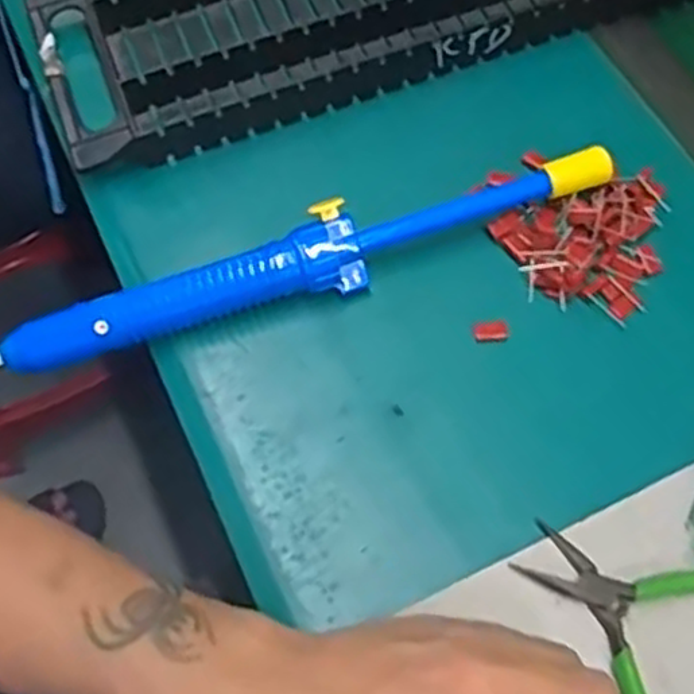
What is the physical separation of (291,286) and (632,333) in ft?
0.547

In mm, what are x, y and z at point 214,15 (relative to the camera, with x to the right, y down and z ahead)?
(-79, -199, 520)

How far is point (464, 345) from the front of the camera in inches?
17.32

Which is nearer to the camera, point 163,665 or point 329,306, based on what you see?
point 163,665

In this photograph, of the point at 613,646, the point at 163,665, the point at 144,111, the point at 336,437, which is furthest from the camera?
the point at 144,111

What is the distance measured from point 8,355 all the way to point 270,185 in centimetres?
16.9

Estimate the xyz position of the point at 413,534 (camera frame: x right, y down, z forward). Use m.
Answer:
(0.029, 0.080, 0.403)

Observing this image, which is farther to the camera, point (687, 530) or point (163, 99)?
point (163, 99)

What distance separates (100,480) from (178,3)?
766 mm

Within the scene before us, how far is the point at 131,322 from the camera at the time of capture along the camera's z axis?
16.59 inches

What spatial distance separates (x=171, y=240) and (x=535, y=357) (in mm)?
207

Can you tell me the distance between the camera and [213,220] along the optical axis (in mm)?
499

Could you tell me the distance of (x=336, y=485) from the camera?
413 millimetres

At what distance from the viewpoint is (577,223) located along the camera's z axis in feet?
1.466

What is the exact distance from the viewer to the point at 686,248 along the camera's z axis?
45.9cm

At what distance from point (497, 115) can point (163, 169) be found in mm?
191

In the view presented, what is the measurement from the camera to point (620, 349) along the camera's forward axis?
434mm

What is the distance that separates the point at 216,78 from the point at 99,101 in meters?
0.092

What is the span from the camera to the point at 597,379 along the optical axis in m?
0.429

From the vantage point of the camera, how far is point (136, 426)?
1279mm

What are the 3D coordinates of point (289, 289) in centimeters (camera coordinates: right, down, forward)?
(-2.8, -2.9, 43.2)

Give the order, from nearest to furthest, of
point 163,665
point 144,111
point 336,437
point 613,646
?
point 163,665
point 613,646
point 336,437
point 144,111

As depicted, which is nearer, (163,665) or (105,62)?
(163,665)
